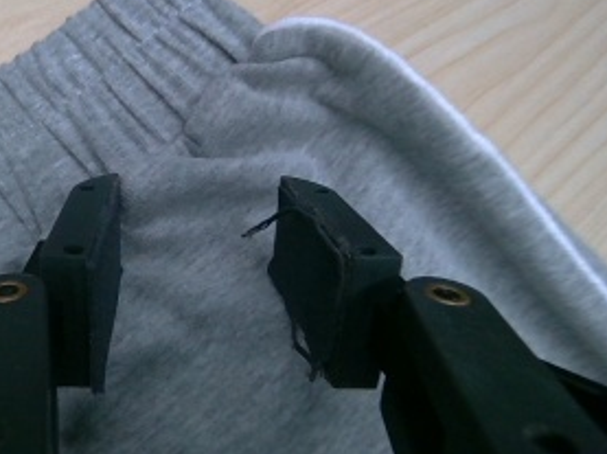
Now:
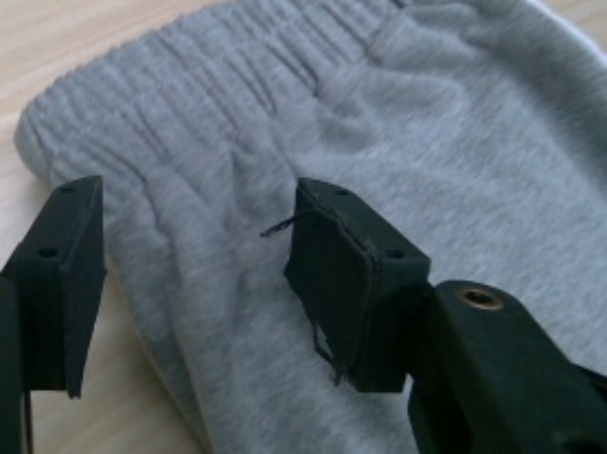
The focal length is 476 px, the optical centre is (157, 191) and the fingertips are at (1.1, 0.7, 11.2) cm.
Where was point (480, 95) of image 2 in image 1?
[343, 172]
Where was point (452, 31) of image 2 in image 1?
[297, 91]
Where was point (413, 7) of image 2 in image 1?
[242, 64]
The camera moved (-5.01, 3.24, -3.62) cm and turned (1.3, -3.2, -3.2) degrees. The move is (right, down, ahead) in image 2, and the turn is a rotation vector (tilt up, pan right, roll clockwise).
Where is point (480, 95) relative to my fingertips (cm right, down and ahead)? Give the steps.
Same point in image 1: (343, 172)
Lens distortion: small
Corrected for the turn = (343, 172) rotated by (-1.3, 3.2, 3.2) degrees = (375, 194)
Parallax in x = 375 − 480 = -105 px
Pixels from centre = 375 − 157 = 218 px
Depth = (focal length × move right − pixels from centre × move ahead) ÷ parallax = (476 × (-5.01) − 218 × (-3.62)) ÷ (-105) = (-2384.76 − (-789.16)) ÷ (-105) = -1595.6 ÷ (-105) = 15.2 cm
Right of the camera ≈ 10.5 cm
Down from the camera ≈ -3.1 cm
Offset = (right, down, depth) − fingertips = (10.5, -3.1, 15.2) − (1.1, 0.7, 11.2) = (9.4, -3.8, 4.0) cm
Is that point where the fingertips would close? no
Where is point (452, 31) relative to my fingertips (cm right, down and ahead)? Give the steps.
Same point in image 1: (297, 91)
Lens distortion: small
Corrected for the turn = (297, 91) rotated by (-1.3, 3.2, 3.2) degrees = (331, 109)
Parallax in x = 331 − 452 = -121 px
Pixels from centre = 331 − 157 = 174 px
Depth = (focal length × move right − pixels from centre × move ahead) ÷ parallax = (476 × (-5.01) − 174 × (-3.62)) ÷ (-121) = (-2384.76 − (-629.88)) ÷ (-121) = -1754.88 ÷ (-121) = 14.5 cm
Right of the camera = (x − centre x) × depth ÷ focal length = (452 − 157) × 14.5 ÷ 476 = 9.0 cm
Down from the camera = (y − centre y) × depth ÷ focal length = (31 − 191) × 14.5 ÷ 476 = -4.9 cm
Offset = (right, down, depth) − fingertips = (9.0, -4.9, 14.5) − (1.1, 0.7, 11.2) = (7.9, -5.6, 3.3) cm
Is that point where the fingertips would close? no
